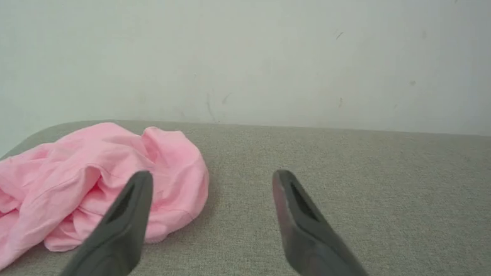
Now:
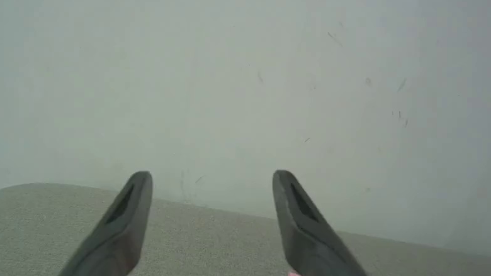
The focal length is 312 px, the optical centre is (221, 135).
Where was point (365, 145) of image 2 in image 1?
[405, 33]
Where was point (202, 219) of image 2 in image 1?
[231, 134]
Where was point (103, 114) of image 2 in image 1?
[115, 44]
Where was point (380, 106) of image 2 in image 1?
out of view
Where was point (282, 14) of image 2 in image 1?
out of view
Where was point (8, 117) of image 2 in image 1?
[24, 65]
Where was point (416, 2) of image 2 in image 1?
out of view
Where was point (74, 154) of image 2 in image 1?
[97, 91]
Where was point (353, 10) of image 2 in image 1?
out of view
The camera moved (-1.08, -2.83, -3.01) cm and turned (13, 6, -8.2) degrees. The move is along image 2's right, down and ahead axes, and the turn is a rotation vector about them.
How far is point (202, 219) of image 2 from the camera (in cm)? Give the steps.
Match in image 1: (231, 134)
Lens distortion: small
Corrected for the turn = (231, 134) rotated by (-13, -6, 8.2) degrees = (193, 205)
Shift in y = 205 - 219 = -14 px
Pixels from centre = 205 - 135 = 70 px
Depth = (focal length × move down - pixels from centre × move ahead) / shift = (312 × (-2.83) - 70 × (-3.01)) / (-14) = (-882.96 - (-210.7)) / (-14) = -672.26 / (-14) = 48.0 cm
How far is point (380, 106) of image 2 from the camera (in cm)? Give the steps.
Match in image 1: out of view, so can't triangulate
Depth ≈ 58.8 cm
